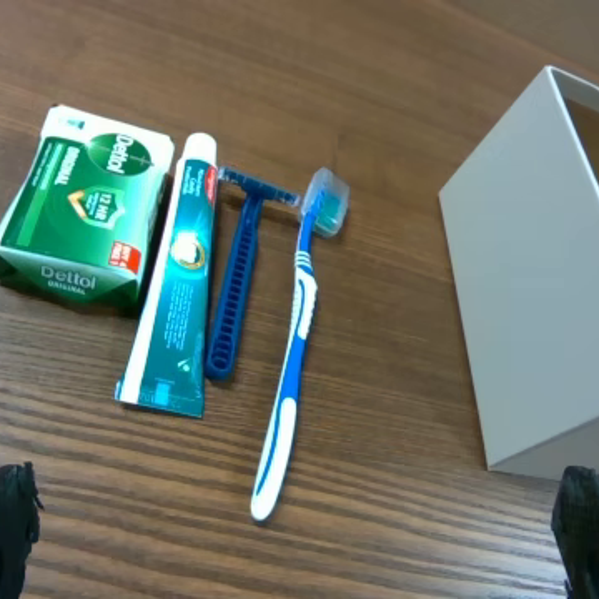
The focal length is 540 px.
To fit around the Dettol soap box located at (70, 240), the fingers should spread fifty-two millimetres.
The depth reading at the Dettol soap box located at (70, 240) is two hundred five millimetres.
